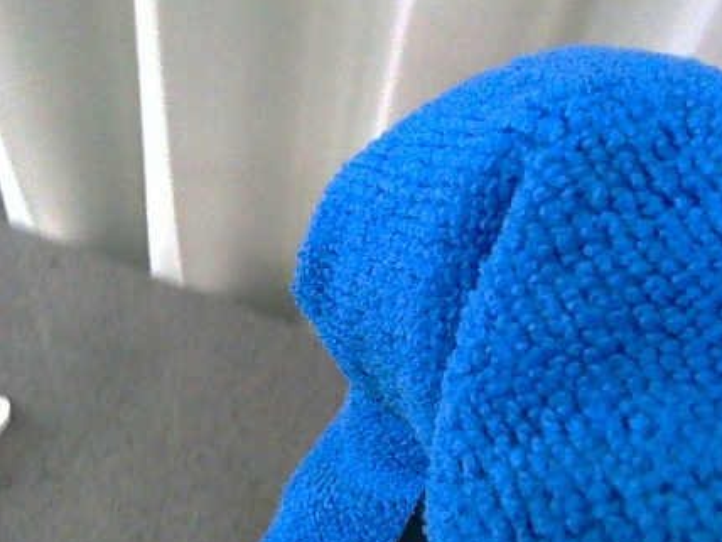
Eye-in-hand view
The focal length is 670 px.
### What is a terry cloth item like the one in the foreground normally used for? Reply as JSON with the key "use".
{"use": "drying or wiping things"}

### How much is the distance from the towel at (651, 365) to pixel (134, 500), in millimeters?
477 millimetres

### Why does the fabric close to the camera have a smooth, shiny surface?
It doesn't; the fabric close to the camera has a fuzzy, looped texture.

### Is it pixel (247, 144) or pixel (636, 367) that's farther from the camera?
pixel (247, 144)

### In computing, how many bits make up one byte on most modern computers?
One byte is made up of eight bits.

### What is the distance between the camera and the towel at (651, 365), in millimeters?
58 millimetres

### Of pixel (194, 54) and pixel (616, 336), which sits deeper in the scene?
pixel (194, 54)

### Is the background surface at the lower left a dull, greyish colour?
Yes, the surface at the lower left is a dull grey.

